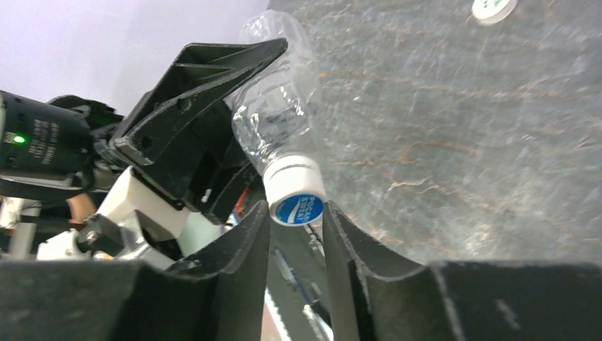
- what's the forward distance to the small white cap @ (492, 13) from the fingertips along the tool axis
- 18.3 cm
- Going 11 cm along the direction the fingers point: short of the bottle @ (275, 103) still?
- no
- Does the small white cap @ (492, 13) appear on the right-hand side relative to the gripper?
- yes
- What lateral correction lines the TCP up with the label @ (299, 209)?
- right 0.2 cm
- Left of the end effector or right of it, where's the bottle @ (275, 103)?
- left
